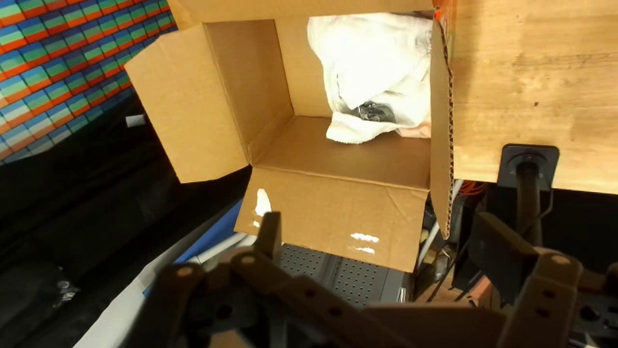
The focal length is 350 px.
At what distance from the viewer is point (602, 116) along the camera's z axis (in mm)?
483

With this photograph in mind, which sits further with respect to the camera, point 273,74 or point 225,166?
point 273,74

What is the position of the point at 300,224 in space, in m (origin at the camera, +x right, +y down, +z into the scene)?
(-0.015, 0.069, 0.512)

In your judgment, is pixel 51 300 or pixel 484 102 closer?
pixel 484 102

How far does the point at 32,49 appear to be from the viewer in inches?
27.09

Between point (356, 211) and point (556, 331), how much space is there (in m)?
0.415

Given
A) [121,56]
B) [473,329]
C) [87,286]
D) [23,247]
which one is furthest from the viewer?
[121,56]

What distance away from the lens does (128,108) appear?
846 mm

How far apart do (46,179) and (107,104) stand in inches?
10.58

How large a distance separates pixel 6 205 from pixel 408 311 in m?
0.732

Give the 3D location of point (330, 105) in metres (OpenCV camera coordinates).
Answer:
(0.032, -0.116, 0.578)

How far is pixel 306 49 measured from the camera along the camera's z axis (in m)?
0.587

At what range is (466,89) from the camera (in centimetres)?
53.5

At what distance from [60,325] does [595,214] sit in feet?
4.849

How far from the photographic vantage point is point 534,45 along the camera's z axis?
46.4cm

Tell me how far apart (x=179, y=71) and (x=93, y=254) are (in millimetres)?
453

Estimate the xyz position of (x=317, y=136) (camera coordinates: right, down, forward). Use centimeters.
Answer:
(1.3, -7.0, 61.4)

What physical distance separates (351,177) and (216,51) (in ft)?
0.823

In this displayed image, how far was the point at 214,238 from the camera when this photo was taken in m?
1.307

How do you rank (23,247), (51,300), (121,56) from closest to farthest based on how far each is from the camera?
(23,247) < (51,300) < (121,56)

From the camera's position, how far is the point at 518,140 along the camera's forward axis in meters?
0.553

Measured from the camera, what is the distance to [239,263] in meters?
0.112

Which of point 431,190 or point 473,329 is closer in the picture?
point 473,329
